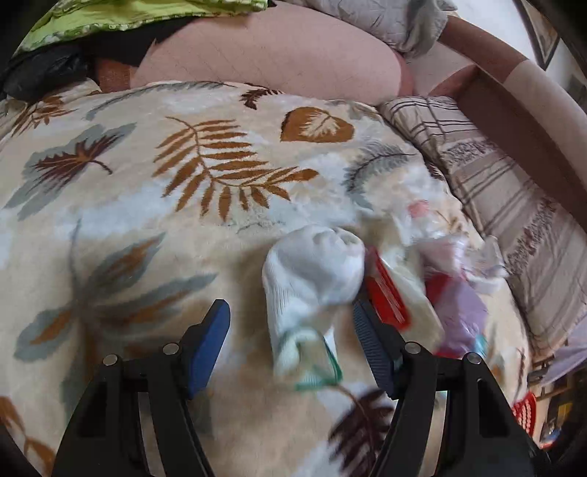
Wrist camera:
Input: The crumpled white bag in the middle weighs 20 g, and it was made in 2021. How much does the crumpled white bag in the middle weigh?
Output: It weighs 20 g.
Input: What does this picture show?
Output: A two-fingered gripper is held over crumpled plastic bags on a piece of furniture draped with a leaf-print cover.
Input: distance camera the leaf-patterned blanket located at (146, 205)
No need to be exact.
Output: 145mm
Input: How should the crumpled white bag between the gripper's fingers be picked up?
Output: Pinch it gently by its bunched-up middle and lift slowly so the thin material doesn't tear.
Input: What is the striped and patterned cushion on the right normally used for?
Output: Resting or leaning against
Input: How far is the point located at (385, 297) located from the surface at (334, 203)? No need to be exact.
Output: 108mm
